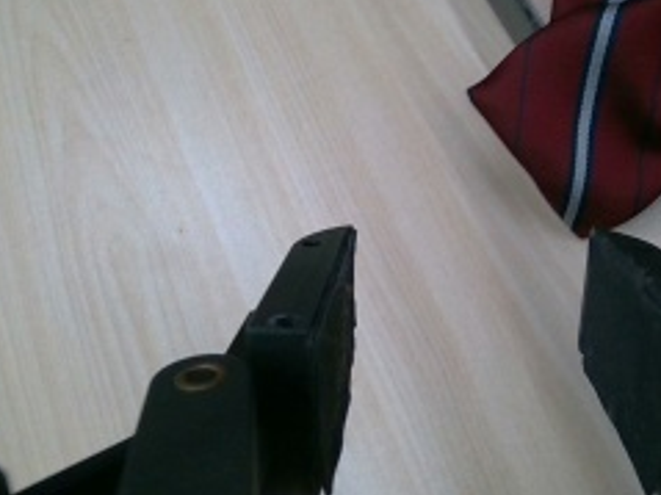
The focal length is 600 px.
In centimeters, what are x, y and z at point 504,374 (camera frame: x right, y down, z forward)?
(5.5, 4.0, 18.5)

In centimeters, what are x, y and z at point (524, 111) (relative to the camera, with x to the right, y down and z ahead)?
(5.7, -4.0, 16.9)

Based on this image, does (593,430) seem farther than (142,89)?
No

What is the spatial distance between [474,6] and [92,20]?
14.9 centimetres

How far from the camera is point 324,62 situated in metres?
0.217

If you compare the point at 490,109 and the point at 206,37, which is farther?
the point at 206,37

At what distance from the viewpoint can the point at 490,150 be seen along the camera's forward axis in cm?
19.8

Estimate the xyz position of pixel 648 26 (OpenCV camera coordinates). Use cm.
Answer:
(8.7, -6.1, 15.3)

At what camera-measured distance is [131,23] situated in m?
0.241

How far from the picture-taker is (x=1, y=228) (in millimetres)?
238

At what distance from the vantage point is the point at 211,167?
0.221 meters

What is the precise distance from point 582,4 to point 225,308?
0.147 m

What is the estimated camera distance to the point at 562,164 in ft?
0.564

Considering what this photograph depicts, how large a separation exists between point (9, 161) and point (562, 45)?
20.4 centimetres

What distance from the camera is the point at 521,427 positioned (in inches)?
7.10

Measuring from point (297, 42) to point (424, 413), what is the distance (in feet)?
0.453

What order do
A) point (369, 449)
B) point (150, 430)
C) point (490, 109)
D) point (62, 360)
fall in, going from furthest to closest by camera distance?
point (62, 360) → point (369, 449) → point (490, 109) → point (150, 430)

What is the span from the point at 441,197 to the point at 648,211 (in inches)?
2.67

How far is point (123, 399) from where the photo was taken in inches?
8.42

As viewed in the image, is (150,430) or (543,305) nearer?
(150,430)

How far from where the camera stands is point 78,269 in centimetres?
22.7

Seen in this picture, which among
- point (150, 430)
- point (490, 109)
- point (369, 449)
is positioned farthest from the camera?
point (369, 449)

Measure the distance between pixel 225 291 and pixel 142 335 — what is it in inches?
1.28
